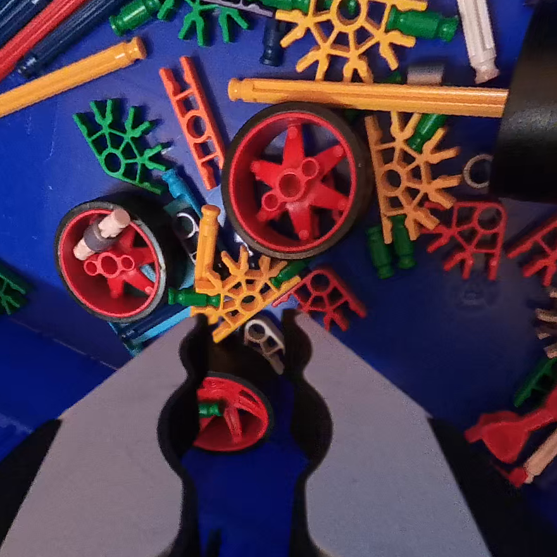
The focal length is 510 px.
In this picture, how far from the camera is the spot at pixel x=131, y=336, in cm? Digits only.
19.9

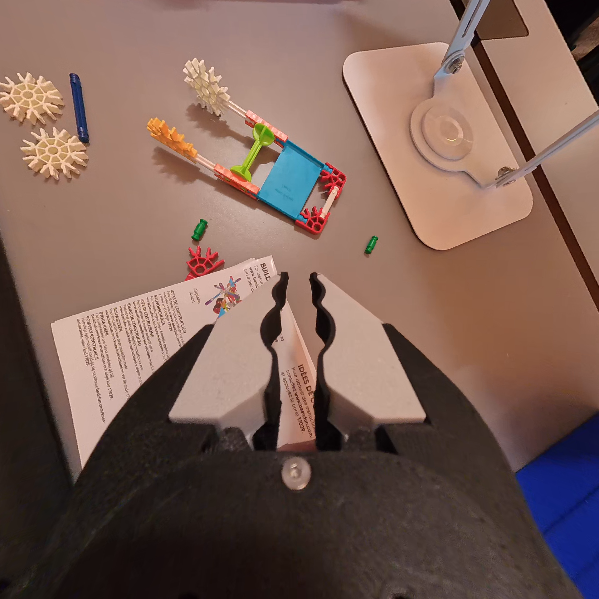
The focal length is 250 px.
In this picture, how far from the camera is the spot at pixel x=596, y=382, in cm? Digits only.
26.7

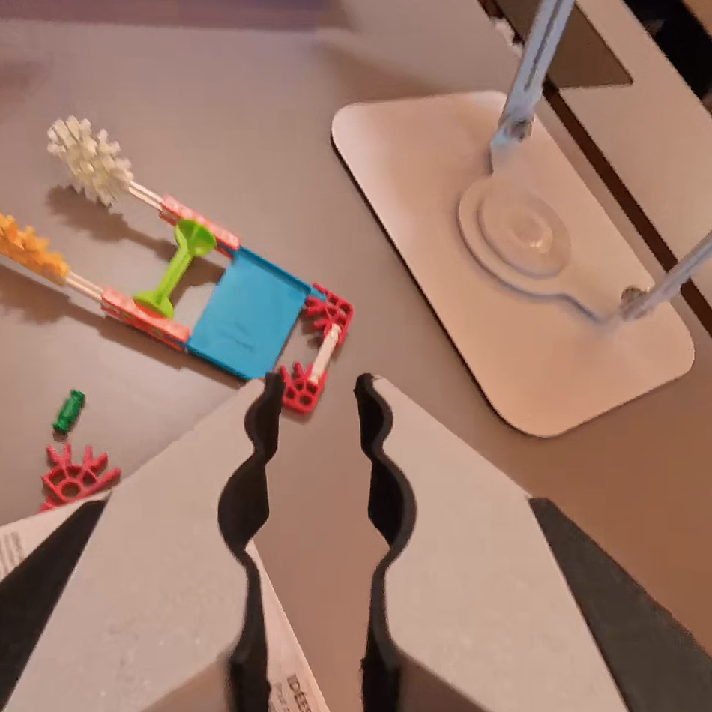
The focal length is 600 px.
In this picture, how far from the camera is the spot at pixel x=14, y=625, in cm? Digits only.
6.7

